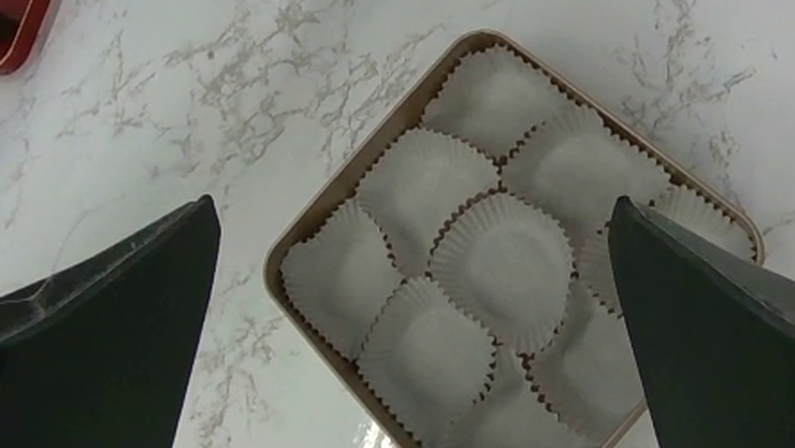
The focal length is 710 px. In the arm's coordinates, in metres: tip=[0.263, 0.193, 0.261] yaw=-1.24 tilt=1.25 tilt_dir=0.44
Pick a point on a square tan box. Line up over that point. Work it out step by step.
Square tan box: at (409, 112)
Going straight down, the gripper lands at: (551, 316)
Offset right in the picture ≈ -0.069 m
Offset up in the picture ≈ 0.110 m
Picture right, in the arm's axes = (cos(yaw), sin(yaw)) = (cos(-1.24), sin(-1.24)) = (0.325, -0.946)
Picture up, in the arm's axes = (-sin(yaw), cos(yaw)) = (0.946, 0.325)
Move = offset right × picture right + offset up × picture up = -0.069 × (0.325, -0.946) + 0.110 × (0.946, 0.325) = (0.082, 0.101) m
New position = tip + move = (0.263, 0.193) + (0.082, 0.101) = (0.345, 0.294) m
Distance to move = √(0.082² + 0.101²) = 0.130 m
Lined up before the move (within 0.02 m)? 0.130 ≥ 0.02, so no
